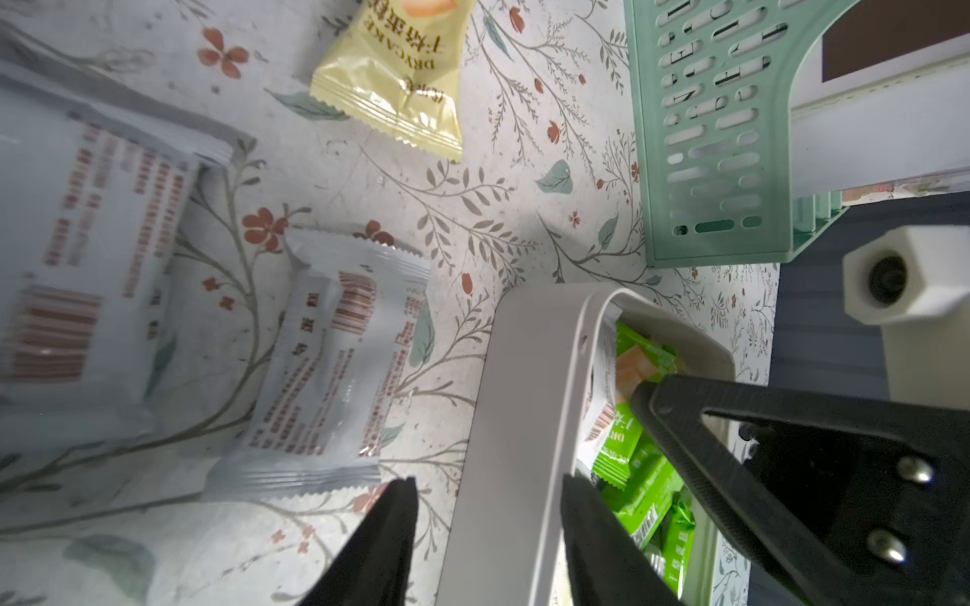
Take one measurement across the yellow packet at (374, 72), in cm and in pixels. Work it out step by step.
True size ≈ 4.8 cm
Edge pixels: (317, 68), (457, 79)
Size in pixels = √((457 − 317)² + (79 − 68)²) = 140 px
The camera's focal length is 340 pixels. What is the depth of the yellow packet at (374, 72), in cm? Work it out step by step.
Distance from the camera = focal length × true size / size in pixels = 340 × 4.8 / 140 = 11.7 cm
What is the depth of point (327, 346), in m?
0.107
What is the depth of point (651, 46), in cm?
24.0
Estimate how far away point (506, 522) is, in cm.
13.9
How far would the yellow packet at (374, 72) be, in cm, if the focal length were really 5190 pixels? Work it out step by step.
Distance from the camera = focal length × true size / size in pixels = 5190 × 4.8 / 140 = 177.9 cm
